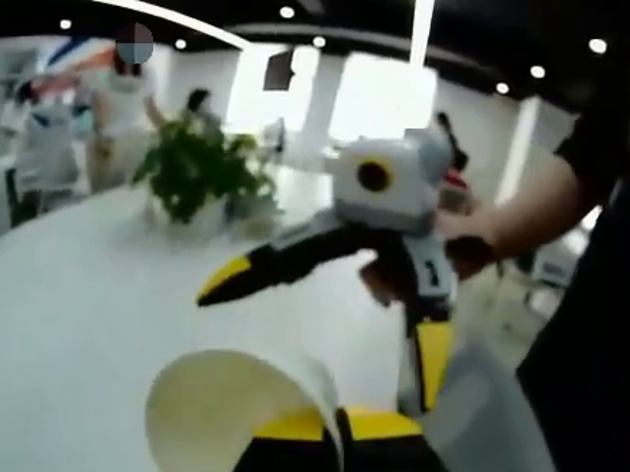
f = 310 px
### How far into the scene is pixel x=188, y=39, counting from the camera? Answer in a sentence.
It's roughly 494.0 cm from the lens.

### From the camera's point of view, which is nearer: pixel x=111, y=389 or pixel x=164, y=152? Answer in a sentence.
Pixel x=111, y=389 is nearer.

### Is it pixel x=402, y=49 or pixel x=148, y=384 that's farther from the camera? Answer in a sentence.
It would be pixel x=402, y=49.

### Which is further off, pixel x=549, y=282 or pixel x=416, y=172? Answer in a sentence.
I'd go with pixel x=549, y=282.

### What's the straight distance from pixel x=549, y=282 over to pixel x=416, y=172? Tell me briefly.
Around 231.1 cm.

